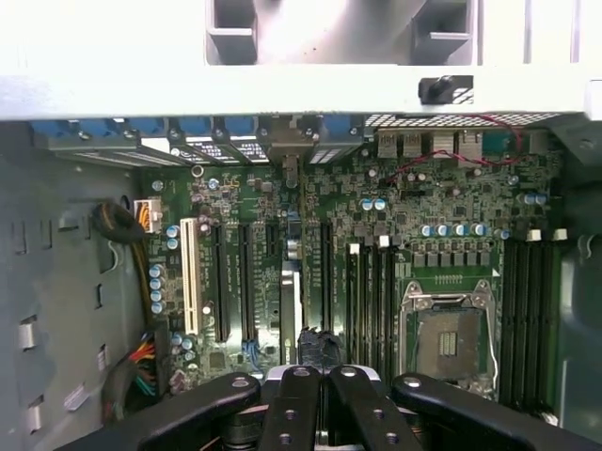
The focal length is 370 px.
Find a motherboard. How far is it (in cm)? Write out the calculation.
Pixel: (379, 256)
Edges: (150, 260), (505, 266)
Span in the image = sqrt((505 - 150)**2 + (266 - 260)**2) = 355 px
Real span ~ 27.5 cm
Distance from the camera = focal length * real span / span in the image = 370 * 27.5 / 355 = 28.7 cm
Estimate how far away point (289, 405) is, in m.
0.087
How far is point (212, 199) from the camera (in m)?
0.278
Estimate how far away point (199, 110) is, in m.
0.127
